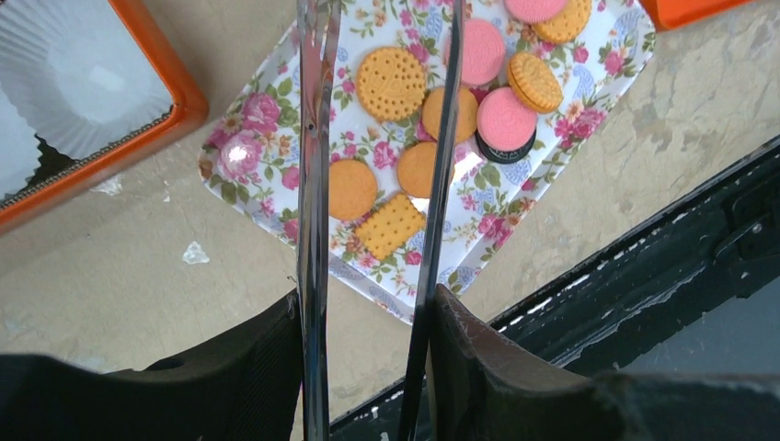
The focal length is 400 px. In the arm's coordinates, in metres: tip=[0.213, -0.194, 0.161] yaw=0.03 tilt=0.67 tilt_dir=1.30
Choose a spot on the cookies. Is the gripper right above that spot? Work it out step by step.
Cookies: pixel (391, 83)
Where the gripper would land: (340, 221)
Error right in the picture ≈ 0.036 m
Error up in the picture ≈ 0.094 m
Picture right, in the arm's axes = (cos(yaw), sin(yaw)) = (cos(0.03), sin(0.03)) = (1.000, 0.030)
Picture up, in the arm's axes = (-sin(yaw), cos(yaw)) = (-0.030, 1.000)
Move = error right × picture right + error up × picture up = 0.036 × (1.000, 0.030) + 0.094 × (-0.030, 1.000) = (0.033, 0.095) m
Goal = tip + move = (0.213, -0.194) + (0.033, 0.095) = (0.246, -0.099) m
Distance to move = √(0.033² + 0.095²) = 0.101 m
Lined up (within 0.02 m)? 0.101 ≥ 0.02, so no
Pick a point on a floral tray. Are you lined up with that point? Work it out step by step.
Floral tray: pixel (241, 152)
Where the gripper would land: (340, 221)
Error right in the picture ≈ -0.064 m
Error up in the picture ≈ 0.048 m
Picture right, in the arm's axes = (cos(yaw), sin(yaw)) = (cos(0.03), sin(0.03)) = (1.000, 0.030)
Picture up, in the arm's axes = (-sin(yaw), cos(yaw)) = (-0.030, 1.000)
Move = error right × picture right + error up × picture up = -0.064 × (1.000, 0.030) + 0.048 × (-0.030, 1.000) = (-0.065, 0.046) m
Goal = tip + move = (0.213, -0.194) + (-0.065, 0.046) = (0.148, -0.148) m
Distance to move = √((-0.065)² + 0.046²) = 0.080 m
Lined up (within 0.02 m)? 0.080 ≥ 0.02, so no
